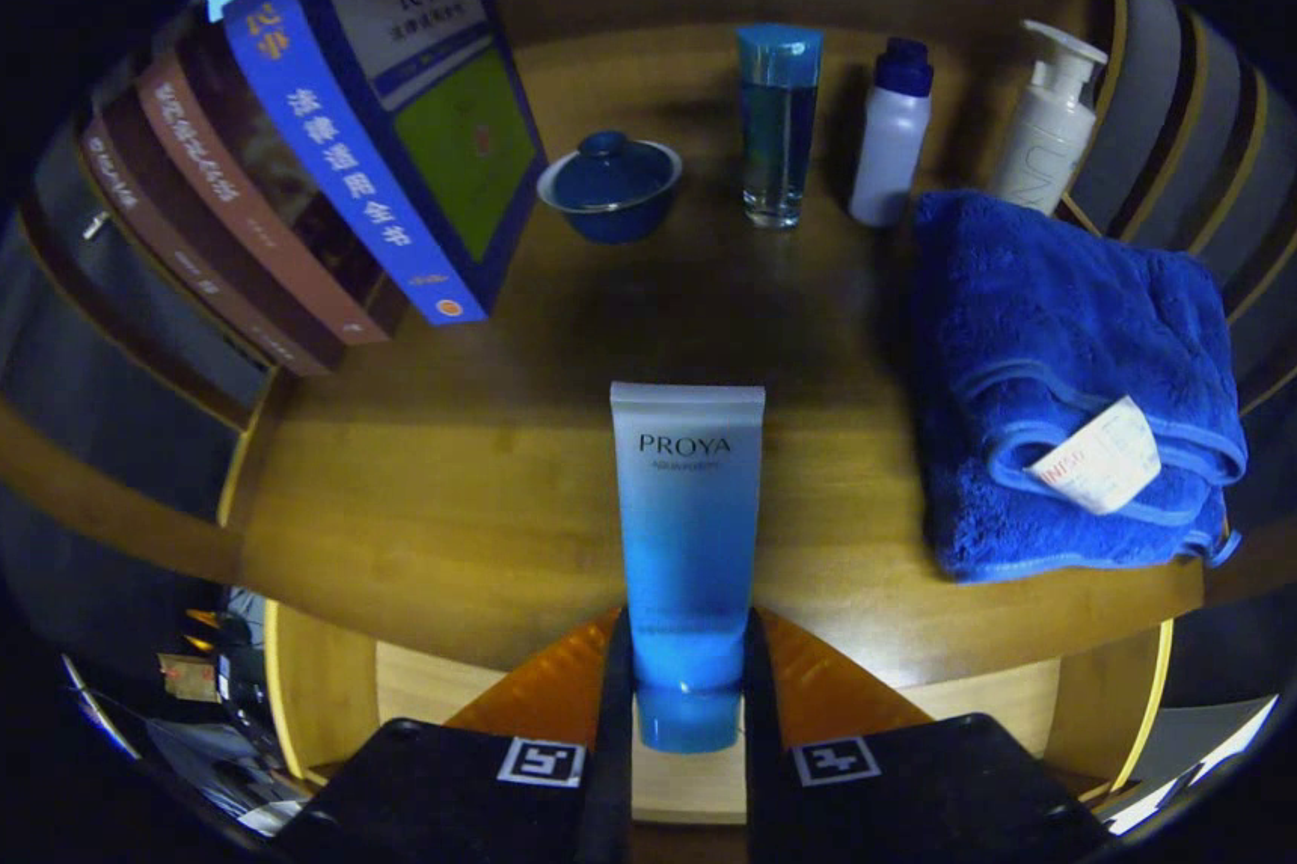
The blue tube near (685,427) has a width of 3.1 cm.
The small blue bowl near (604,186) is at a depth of 21.2 cm.
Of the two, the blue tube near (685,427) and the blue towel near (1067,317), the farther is the blue towel.
